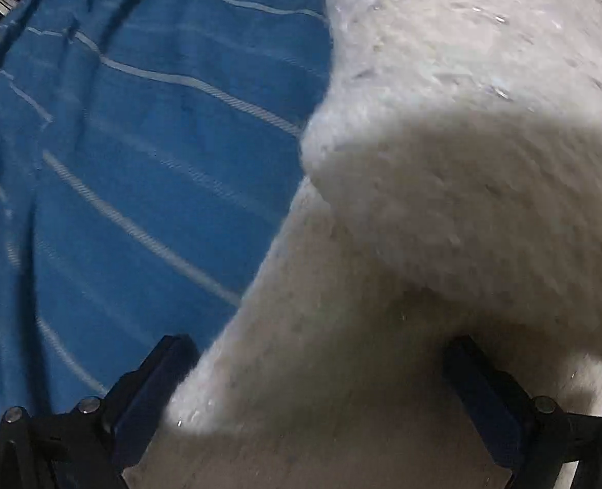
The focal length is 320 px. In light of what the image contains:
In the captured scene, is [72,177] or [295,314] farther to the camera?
[72,177]

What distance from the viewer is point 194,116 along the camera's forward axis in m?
0.116

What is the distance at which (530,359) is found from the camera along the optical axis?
0.272ft

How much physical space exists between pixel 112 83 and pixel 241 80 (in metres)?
0.077

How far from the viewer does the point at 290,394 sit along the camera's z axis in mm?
88

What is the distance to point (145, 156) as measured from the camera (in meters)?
0.115

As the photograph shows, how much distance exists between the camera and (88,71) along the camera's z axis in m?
0.132

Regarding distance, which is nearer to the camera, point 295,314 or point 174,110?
point 295,314

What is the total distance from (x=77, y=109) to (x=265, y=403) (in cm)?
16.8

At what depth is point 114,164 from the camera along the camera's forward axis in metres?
0.117

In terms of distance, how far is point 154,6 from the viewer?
0.457ft

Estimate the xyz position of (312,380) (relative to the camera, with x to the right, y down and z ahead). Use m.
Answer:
(0.003, 0.041, 0.088)

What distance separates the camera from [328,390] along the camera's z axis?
8.8cm

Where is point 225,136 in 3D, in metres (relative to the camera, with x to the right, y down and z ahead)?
(-0.029, -0.041, 0.112)

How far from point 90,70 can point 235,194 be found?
0.134 meters

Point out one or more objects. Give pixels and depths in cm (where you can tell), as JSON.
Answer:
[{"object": "blue striped bedspread", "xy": [133, 144], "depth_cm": 11.8}, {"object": "fluffy white garment", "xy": [492, 154]}]

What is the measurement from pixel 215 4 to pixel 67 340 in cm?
18.2
